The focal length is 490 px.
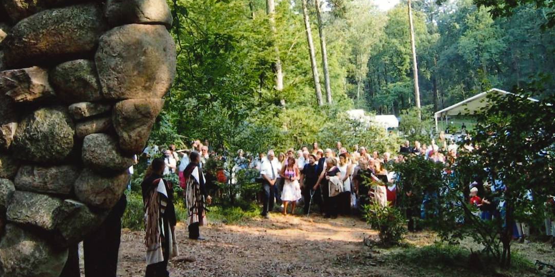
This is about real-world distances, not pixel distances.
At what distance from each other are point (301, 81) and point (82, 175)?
21.5 meters

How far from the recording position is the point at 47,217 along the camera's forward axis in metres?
3.96

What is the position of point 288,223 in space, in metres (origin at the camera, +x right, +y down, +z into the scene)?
(0.29, 2.27, 13.25)

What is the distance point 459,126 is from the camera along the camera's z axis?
813 cm

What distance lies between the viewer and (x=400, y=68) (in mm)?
61941

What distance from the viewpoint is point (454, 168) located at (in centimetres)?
799

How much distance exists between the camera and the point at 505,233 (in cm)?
764

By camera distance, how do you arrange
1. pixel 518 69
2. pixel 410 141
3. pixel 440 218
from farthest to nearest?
1. pixel 518 69
2. pixel 410 141
3. pixel 440 218

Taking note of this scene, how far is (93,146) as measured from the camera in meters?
3.91

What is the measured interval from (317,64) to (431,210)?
29.8 m

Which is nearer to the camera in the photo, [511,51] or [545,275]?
[545,275]

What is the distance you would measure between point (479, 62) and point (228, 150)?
49.7 meters

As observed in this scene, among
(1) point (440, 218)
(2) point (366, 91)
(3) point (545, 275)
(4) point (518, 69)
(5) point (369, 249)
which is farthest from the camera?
(2) point (366, 91)

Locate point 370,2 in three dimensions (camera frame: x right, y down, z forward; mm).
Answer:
(11375, -16679, 60540)

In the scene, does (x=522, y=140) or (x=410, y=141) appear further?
(x=410, y=141)

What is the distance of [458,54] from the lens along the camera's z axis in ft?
196

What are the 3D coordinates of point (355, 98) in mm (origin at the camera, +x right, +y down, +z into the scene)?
(10587, -5396, 67124)

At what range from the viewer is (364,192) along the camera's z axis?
44.3 ft

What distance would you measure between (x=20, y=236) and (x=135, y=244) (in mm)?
5837

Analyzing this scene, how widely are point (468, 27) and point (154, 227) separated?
63614mm

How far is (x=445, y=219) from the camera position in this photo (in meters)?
7.93

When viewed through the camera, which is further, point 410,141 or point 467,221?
point 410,141

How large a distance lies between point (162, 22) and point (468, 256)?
651cm
